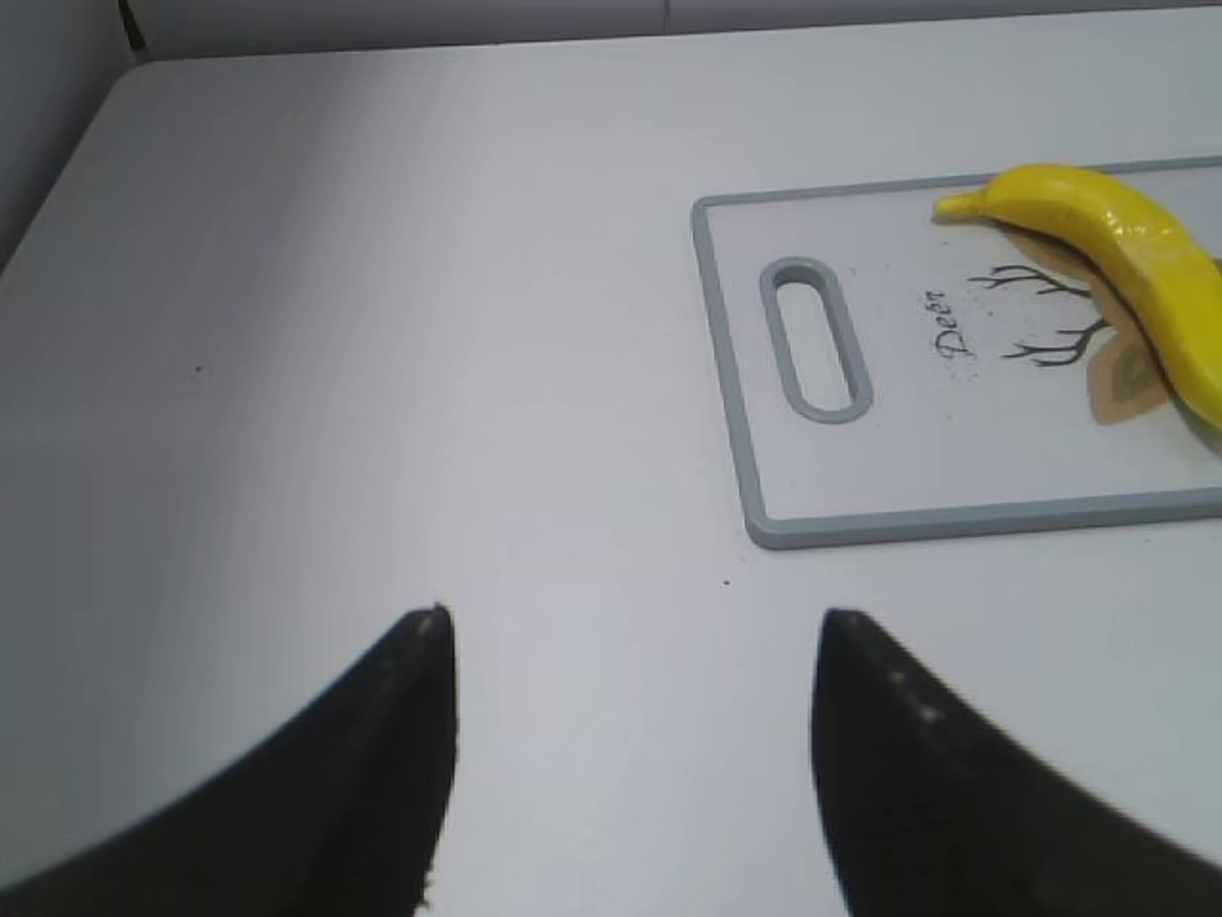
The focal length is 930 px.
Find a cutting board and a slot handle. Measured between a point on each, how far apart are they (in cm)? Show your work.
Cutting board: at (764, 402), depth: about 43.4 cm
Slot handle: at (816, 339), depth: about 46.1 cm
Difference across the image: about 4.3 cm
Depth difference = 46.1 - 43.4 = 2.7 cm
Straight-line distance = sqrt(difference across the image^2 + depth difference^2) = sqrt(4.3^2 + 2.7^2) = 5.1 cm
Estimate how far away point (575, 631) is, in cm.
37.0
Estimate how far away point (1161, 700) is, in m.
0.34
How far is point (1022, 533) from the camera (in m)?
0.39
